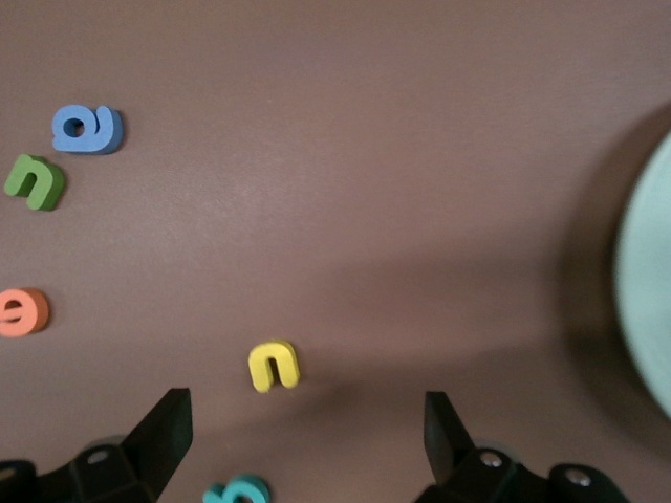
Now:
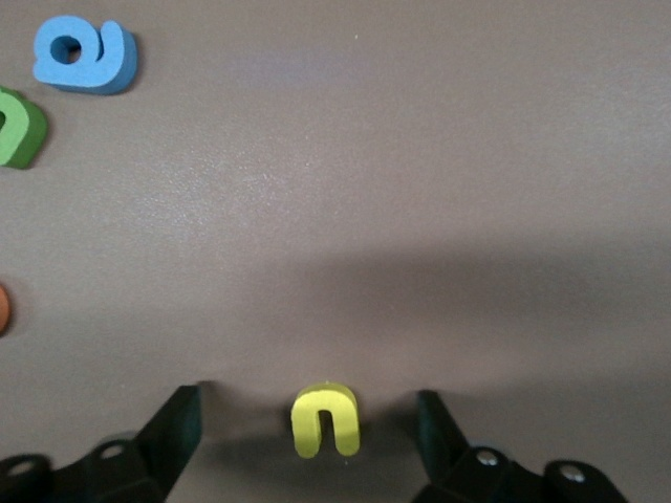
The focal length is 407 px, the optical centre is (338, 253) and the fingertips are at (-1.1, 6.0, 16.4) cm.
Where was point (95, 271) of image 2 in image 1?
[106, 278]
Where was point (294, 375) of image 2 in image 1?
[250, 338]
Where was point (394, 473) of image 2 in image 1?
[326, 397]
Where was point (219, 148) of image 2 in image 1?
[184, 184]
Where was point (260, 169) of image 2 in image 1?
[213, 196]
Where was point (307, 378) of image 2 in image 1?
[259, 338]
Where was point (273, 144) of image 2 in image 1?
[220, 178]
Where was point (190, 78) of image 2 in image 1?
[159, 138]
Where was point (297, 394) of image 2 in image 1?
[252, 349]
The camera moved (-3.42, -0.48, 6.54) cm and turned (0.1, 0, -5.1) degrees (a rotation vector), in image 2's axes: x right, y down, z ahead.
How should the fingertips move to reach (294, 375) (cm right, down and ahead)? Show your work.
In image 1: (250, 338)
Lens distortion: small
Corrected for the turn = (250, 338) rotated by (-0.1, 0, 5.1) degrees = (243, 331)
Shift in x = 243 - 294 = -51 px
Pixels from centre = 243 - 338 = -95 px
Depth = (focal length * move right - pixels from centre * move ahead) / shift = (407 * (-3.42) - (-95) * 6.54) / (-51) = (-1391.94 - (-621.3)) / (-51) = -770.64 / (-51) = 15.1 cm
Right of the camera = (x - centre x) * depth / focal length = (294 - 338) * 15.1 / 407 = -1.6 cm
Down from the camera = (y - centre y) * depth / focal length = (375 - 253) * 15.1 / 407 = 4.5 cm
Offset = (right, down, depth) - fingertips = (-1.6, 4.5, 15.1) - (-1.1, 6.0, 16.4) = (-0.5, -1.5, -1.3) cm
Between the fingers? maybe
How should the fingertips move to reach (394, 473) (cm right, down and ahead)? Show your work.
In image 1: (326, 397)
Lens distortion: small
Corrected for the turn = (326, 397) rotated by (-0.1, 0, 5.1) degrees = (313, 396)
Shift in x = 313 - 394 = -81 px
Pixels from centre = 313 - 338 = -25 px
Depth = (focal length * move right - pixels from centre * move ahead) / shift = (407 * (-3.42) - (-25) * 6.54) / (-81) = (-1391.94 - (-163.5)) / (-81) = -1228.44 / (-81) = 15.2 cm
Right of the camera = (x - centre x) * depth / focal length = (394 - 338) * 15.2 / 407 = 2.1 cm
Down from the camera = (y - centre y) * depth / focal length = (473 - 253) * 15.2 / 407 = 8.2 cm
Offset = (right, down, depth) - fingertips = (2.1, 8.2, 15.2) - (-1.1, 6.0, 16.4) = (3.2, 2.2, -1.2) cm
Between the fingers? no
